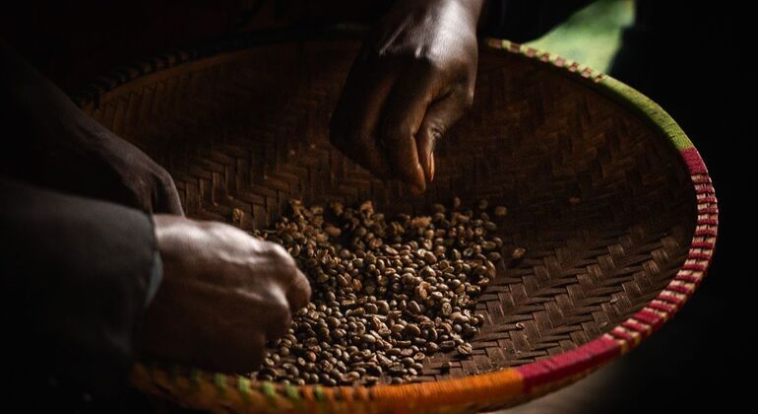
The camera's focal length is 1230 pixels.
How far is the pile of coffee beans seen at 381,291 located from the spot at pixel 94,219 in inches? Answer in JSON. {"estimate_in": 10.4}
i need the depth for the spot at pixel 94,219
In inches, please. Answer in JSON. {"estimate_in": 22.0}
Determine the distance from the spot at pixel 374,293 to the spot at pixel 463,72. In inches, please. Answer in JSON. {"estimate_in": 5.9}
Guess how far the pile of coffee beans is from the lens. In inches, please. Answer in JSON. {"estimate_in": 30.9}
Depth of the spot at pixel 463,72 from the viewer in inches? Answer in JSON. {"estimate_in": 30.3}
